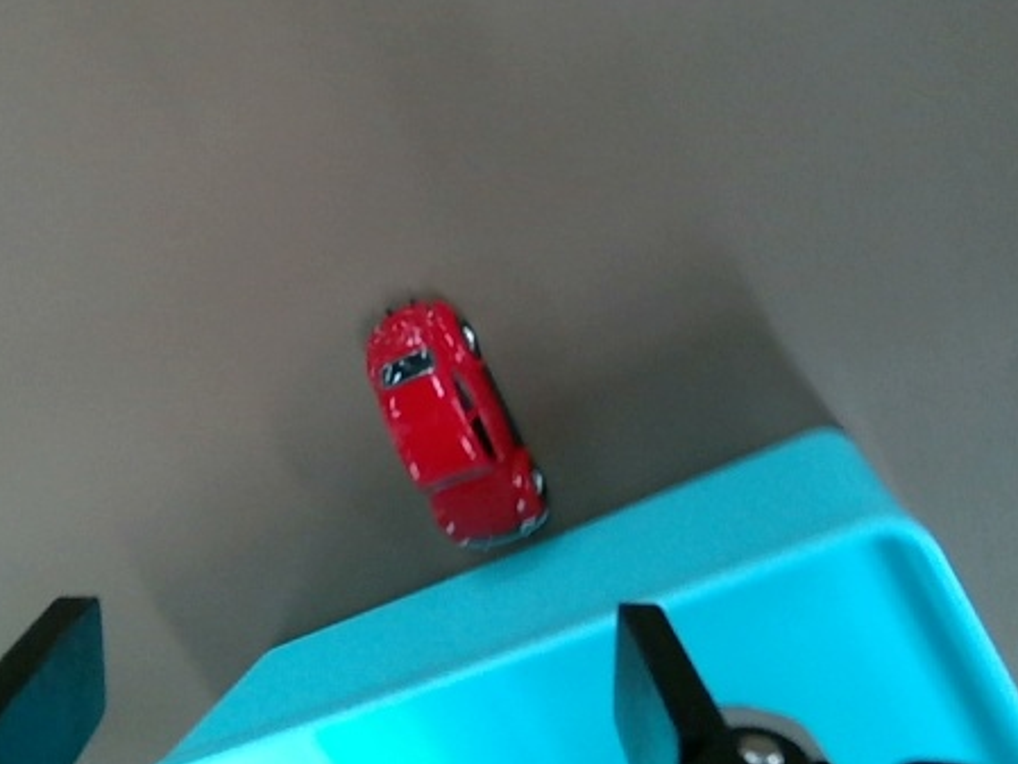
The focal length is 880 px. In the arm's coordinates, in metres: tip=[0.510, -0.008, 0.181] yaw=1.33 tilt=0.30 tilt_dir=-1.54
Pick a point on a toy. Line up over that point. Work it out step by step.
Toy: pixel (454, 422)
Where the gripper would land: (525, 373)
Offset right in the image ≈ -0.022 m
Offset up in the image ≈ -0.015 m
Image right, in the arm's axes = (cos(yaw), sin(yaw)) = (cos(1.33), sin(1.33)) = (0.238, 0.971)
Image up, in the arm's axes = (-sin(yaw), cos(yaw)) = (-0.971, 0.238)
Move = offset right × image right + offset up × image up = -0.022 × (0.238, 0.971) + (-0.015) × (-0.971, 0.238) = (0.009, -0.025) m
New position = tip + move = (0.510, -0.008) + (0.009, -0.025) = (0.519, -0.033) m
Distance to move = √(0.009² + (-0.025)²) = 0.027 m
Already lined up (within 0.02 m)? 0.027 ≥ 0.02, so no
